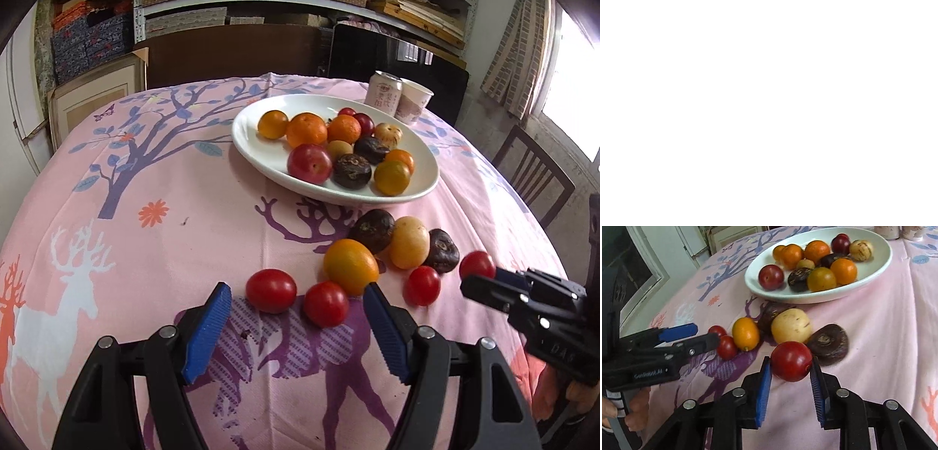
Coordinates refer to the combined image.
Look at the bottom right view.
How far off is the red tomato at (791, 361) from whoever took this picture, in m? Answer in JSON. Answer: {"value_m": 0.107}
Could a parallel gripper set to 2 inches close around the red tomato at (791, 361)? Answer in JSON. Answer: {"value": true}
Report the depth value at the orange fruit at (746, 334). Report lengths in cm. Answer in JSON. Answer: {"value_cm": 18.5}
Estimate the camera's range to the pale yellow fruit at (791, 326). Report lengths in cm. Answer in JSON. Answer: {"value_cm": 16.2}
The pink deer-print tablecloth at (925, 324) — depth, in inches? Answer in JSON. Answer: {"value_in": 5.5}
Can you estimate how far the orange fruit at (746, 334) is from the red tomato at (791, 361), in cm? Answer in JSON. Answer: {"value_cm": 9.4}
